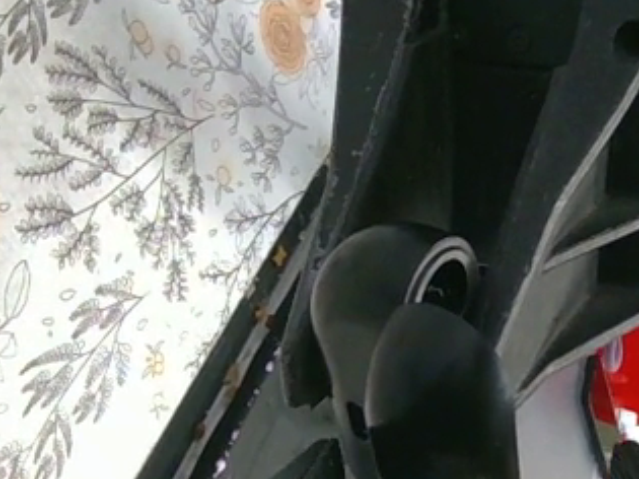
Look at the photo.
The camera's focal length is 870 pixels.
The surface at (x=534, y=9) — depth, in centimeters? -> About 19.4 cm from the camera.
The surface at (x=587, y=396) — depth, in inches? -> Around 34.7 in.
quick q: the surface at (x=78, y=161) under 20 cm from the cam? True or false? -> False
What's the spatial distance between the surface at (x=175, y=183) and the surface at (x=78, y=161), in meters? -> Best guess: 0.050 m.
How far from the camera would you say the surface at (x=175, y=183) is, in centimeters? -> It's 38.5 cm away.
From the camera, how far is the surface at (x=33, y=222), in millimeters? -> Approximately 321 mm.
